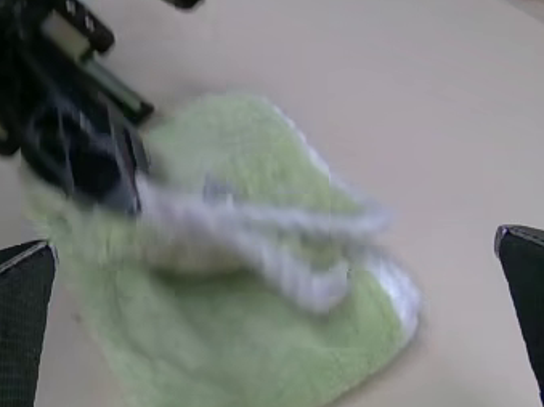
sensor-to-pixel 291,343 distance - 25.6 centimeters
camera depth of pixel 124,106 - 23.7 centimeters
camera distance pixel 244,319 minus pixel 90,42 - 5.6 centimeters
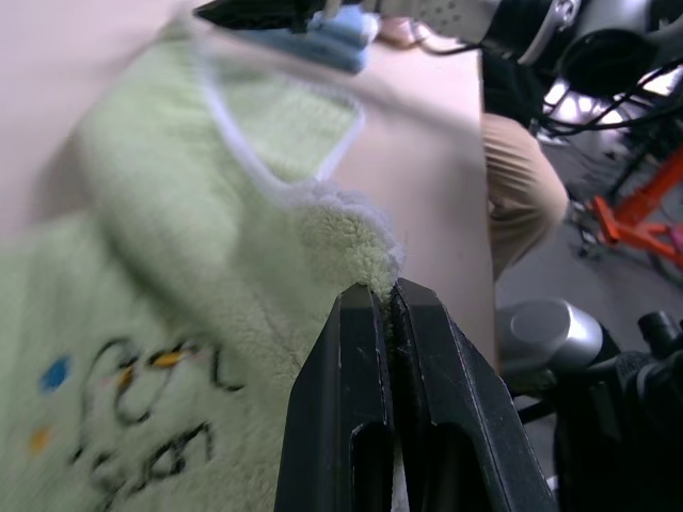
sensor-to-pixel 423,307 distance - 7.8 centimeters
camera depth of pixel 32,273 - 17.1 centimeters
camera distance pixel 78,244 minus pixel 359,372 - 11.9 centimeters
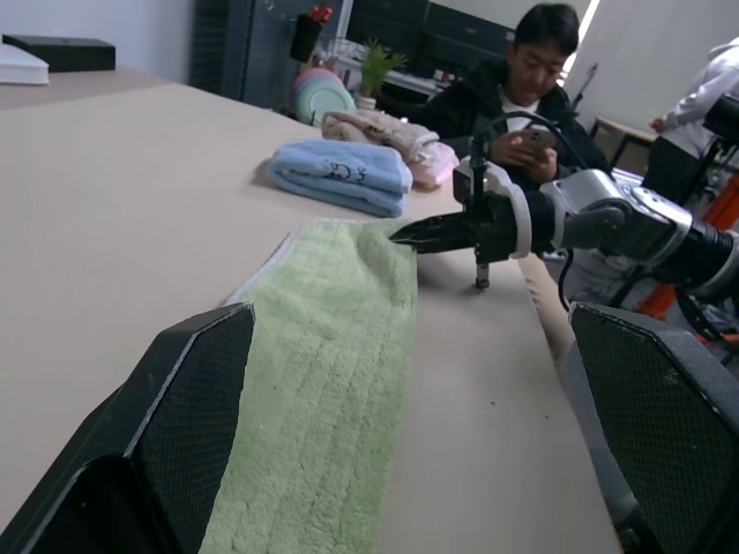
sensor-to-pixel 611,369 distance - 8.6 centimeters
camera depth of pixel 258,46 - 115.4 centimeters
